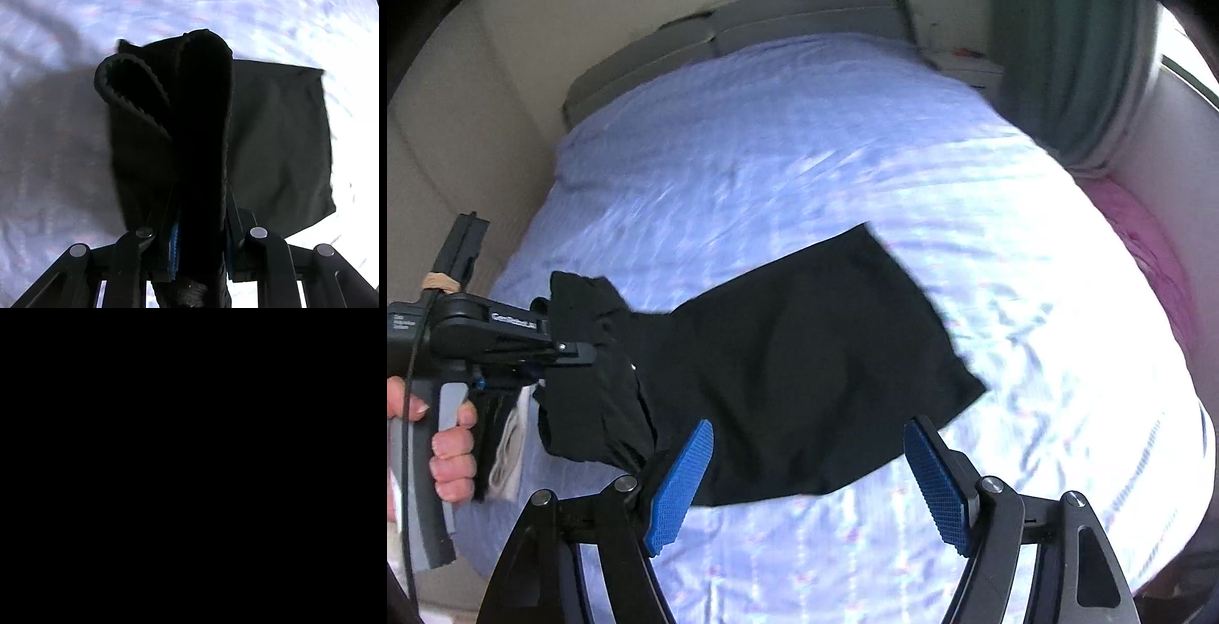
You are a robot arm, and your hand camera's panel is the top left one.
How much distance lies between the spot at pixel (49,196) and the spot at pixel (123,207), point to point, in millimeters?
101
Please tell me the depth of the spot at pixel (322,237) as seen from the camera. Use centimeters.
34
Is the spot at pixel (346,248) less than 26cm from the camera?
no
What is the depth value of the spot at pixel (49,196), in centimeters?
24
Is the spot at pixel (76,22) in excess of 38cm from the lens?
no
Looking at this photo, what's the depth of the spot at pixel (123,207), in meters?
0.25
